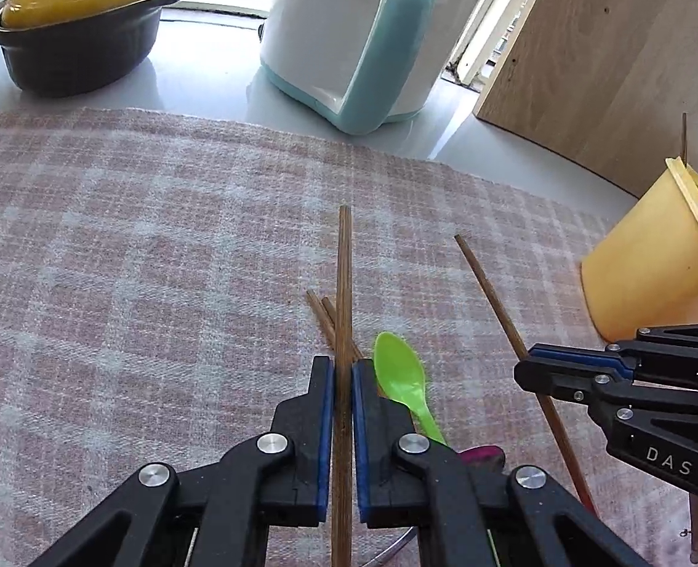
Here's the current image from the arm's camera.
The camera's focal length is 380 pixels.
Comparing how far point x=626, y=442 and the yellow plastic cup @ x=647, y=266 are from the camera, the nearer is point x=626, y=442.
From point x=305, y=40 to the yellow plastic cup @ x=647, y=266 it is 31.1 cm.
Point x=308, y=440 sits 8.3 cm from the camera.
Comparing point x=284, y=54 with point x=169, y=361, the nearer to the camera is point x=169, y=361.
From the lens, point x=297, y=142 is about 26.3 cm away.
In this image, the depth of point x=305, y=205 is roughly 23.4 cm.
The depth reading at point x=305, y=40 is 24.4 cm.
